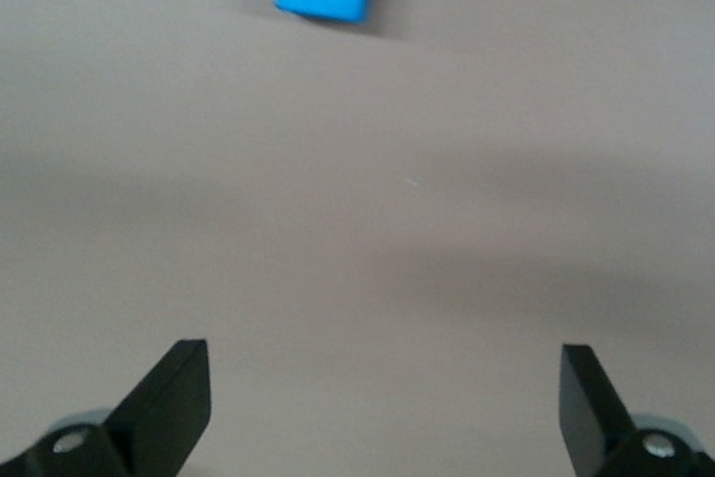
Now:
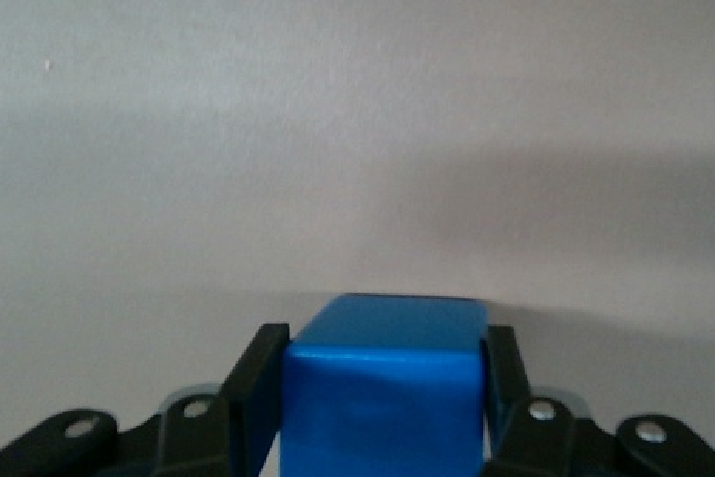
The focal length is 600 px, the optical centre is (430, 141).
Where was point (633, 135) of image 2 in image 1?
out of view
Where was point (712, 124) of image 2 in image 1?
out of view
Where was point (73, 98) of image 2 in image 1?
out of view
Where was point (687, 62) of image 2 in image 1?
out of view
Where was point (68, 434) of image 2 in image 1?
on the gripper
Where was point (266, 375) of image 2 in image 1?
on the gripper
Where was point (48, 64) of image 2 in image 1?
out of view
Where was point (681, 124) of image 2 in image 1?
out of view
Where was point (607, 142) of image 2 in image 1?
out of view
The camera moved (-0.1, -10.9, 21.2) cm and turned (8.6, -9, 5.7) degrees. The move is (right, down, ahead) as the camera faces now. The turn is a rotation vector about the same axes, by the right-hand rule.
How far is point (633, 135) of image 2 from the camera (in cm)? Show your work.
In image 1: out of view, so can't triangulate
Estimated depth ≈ 17.8 cm
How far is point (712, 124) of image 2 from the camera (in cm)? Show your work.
In image 1: out of view, so can't triangulate
Estimated depth ≈ 17.6 cm
